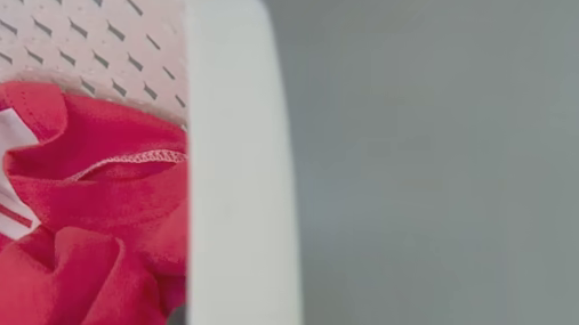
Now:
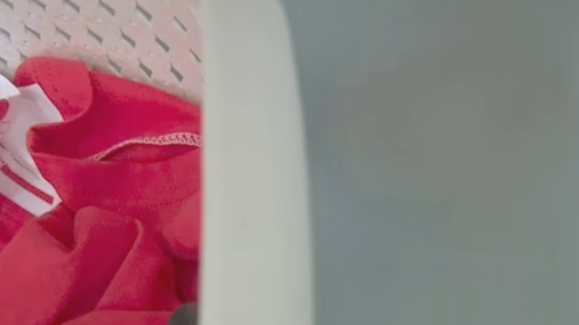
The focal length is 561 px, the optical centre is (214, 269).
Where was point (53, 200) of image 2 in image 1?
[31, 223]
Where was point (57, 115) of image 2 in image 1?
[33, 138]
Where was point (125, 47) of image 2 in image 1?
[97, 68]
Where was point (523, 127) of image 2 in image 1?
[490, 128]
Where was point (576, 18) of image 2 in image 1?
[533, 22]
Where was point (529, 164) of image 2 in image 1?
[498, 164]
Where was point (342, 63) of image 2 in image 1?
[310, 75]
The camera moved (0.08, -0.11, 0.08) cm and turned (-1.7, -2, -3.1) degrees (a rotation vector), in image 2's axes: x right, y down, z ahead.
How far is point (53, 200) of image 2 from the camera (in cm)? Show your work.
In image 1: (31, 223)
Lens distortion: small
Corrected for the turn = (31, 223) rotated by (1.7, 2, 3.1) degrees = (55, 198)
Parallax in x = 55 - 53 = 2 px, too small to triangulate
Depth by eye ≈ 21.0 cm
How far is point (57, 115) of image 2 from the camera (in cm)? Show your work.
In image 1: (33, 138)
Lens distortion: small
Corrected for the turn = (33, 138) rotated by (1.7, 2, 3.1) degrees = (61, 113)
Parallax in x = 61 - 57 = 4 px, too small to triangulate
Depth by eye ≈ 20.1 cm
